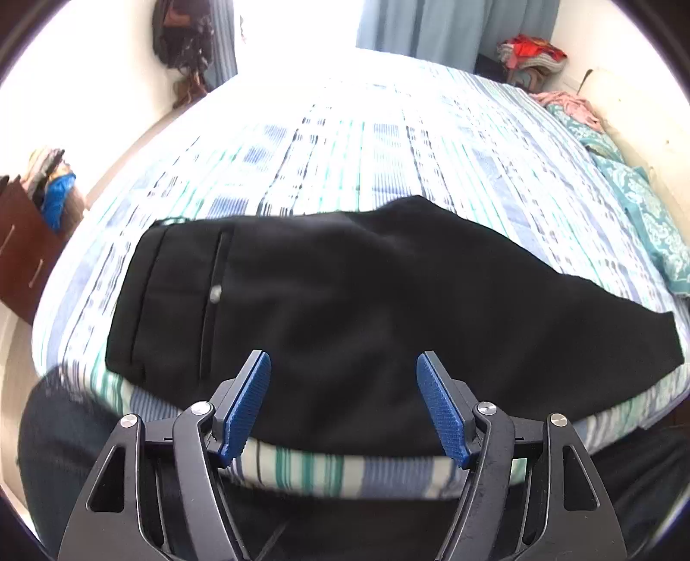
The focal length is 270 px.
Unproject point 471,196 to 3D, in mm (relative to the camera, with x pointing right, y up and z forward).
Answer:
(194, 134, 350)

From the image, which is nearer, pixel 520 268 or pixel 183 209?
pixel 520 268

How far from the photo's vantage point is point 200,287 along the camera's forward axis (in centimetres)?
20.6

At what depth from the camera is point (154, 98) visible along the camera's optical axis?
1.347 meters

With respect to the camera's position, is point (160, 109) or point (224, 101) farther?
point (160, 109)

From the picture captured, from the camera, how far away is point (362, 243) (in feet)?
0.780

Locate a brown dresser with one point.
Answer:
[26,250]

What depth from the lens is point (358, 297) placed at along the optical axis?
0.725 ft

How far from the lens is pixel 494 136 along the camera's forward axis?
53.6cm

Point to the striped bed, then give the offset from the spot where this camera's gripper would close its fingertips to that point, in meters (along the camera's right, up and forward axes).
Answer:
(345, 164), offset (0.005, 0.214, 0.235)

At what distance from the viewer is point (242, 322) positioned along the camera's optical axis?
0.646 feet

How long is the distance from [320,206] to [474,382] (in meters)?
0.250

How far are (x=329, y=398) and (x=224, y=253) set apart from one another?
0.498ft

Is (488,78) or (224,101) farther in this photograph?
(488,78)

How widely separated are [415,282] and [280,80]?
2.599ft

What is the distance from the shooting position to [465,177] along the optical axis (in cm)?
38.1

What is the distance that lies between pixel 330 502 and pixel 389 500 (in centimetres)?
4.6

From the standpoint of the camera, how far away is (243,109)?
489 millimetres

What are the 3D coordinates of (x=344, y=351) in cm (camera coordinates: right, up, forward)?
(0.2, -5.0, 19.8)
